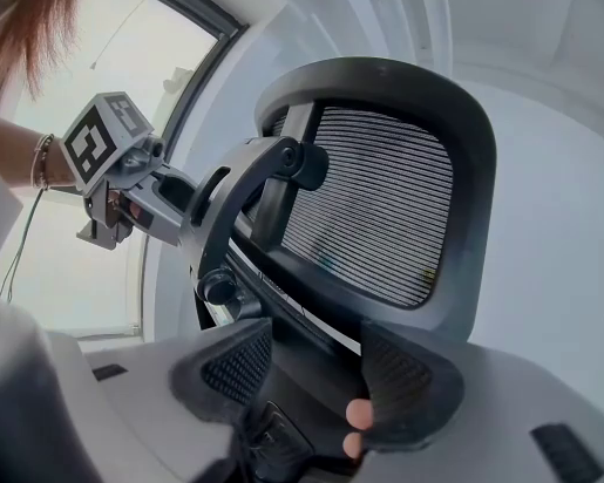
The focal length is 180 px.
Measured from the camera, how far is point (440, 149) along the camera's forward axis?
85 millimetres

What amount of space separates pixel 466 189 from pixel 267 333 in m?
0.14

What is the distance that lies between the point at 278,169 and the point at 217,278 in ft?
0.25

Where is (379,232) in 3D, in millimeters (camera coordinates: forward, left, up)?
(103, -47, 5)

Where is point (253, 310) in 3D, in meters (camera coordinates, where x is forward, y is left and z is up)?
(0.104, 0.030, -0.042)

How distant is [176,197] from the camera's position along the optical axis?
7.72 inches

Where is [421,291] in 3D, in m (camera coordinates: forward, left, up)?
(0.090, -0.071, -0.030)

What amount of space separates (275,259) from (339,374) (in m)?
0.08

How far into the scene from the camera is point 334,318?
98mm

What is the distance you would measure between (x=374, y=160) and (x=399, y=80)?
0.182ft

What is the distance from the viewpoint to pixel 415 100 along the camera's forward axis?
74mm

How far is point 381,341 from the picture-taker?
72 millimetres

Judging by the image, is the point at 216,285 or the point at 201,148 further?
the point at 201,148

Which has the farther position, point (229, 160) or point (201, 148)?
point (201, 148)

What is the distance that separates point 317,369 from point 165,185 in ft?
0.79

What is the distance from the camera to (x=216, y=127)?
486mm

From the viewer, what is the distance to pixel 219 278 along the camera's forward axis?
0.331 ft

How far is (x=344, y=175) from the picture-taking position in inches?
4.31

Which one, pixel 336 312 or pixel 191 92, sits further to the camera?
pixel 191 92

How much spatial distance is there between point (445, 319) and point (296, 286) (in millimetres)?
92

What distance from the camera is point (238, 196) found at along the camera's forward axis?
0.10 m
